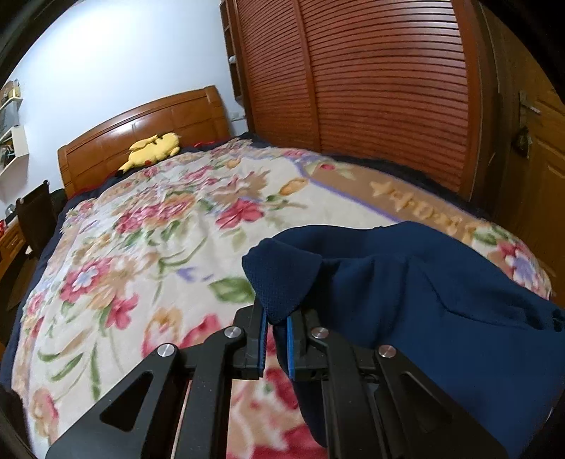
Question: depth of the yellow plush toy
Reply in plain English. If it isn't there, say not visible.
Answer: Its depth is about 120.4 cm.

Question: The spot at pixel (333, 114) and the spot at pixel (238, 142): which of them is farther from the lens? Reply in plain English.
Answer: The spot at pixel (238, 142) sits farther back.

Question: Who's farther from the camera here, the spot at pixel (212, 321) or the spot at pixel (195, 269)? Reply in plain English.
Answer: The spot at pixel (195, 269) is deeper.

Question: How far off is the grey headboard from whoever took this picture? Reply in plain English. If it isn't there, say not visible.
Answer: not visible

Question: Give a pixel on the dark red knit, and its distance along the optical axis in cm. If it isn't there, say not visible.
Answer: not visible

Question: Point to the red-brown slatted wooden wardrobe, then give the depth in cm. If it isn't there, say not visible.
Answer: (371, 81), 53.4 cm

